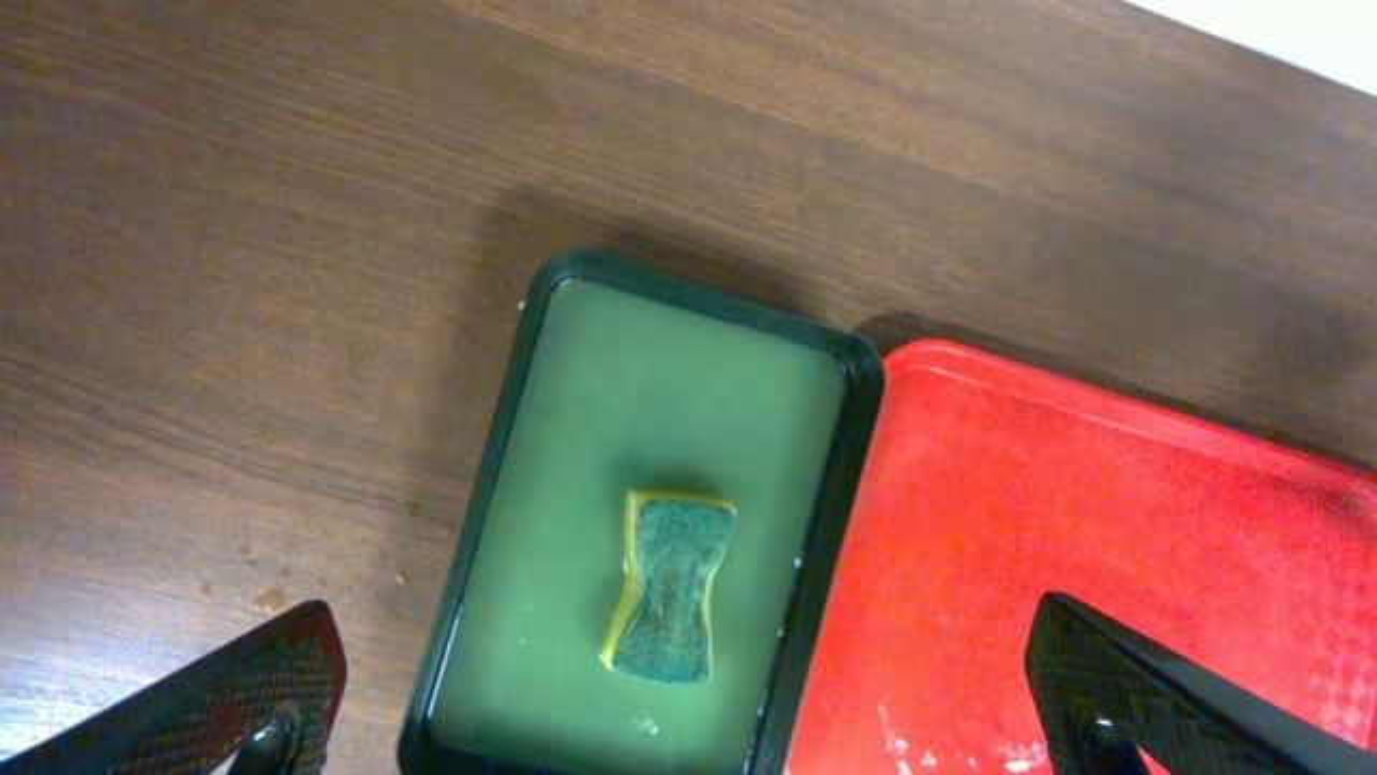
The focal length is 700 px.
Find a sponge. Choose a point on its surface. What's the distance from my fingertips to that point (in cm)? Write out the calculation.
Where the fingertips would meet: at (683, 635), depth: about 9.5 cm
Sponge: at (657, 646), depth: about 35.2 cm
Forward = object depth - fingertip depth = 35.2 - 9.5 = 25.7 cm
Right of the fingertips: about -1.6 cm
Down from the fingertips: about 9.6 cm
Straight-line distance = sqrt(forward^2 + right^2 + down^2) = sqrt(25.7^2 + (-1.6)^2 + 9.6^2) = 27.5 cm
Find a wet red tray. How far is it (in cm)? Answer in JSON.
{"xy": [1044, 485], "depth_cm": 42.2}
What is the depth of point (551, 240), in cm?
38.3
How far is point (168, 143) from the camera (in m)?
0.355
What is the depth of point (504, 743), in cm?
36.1
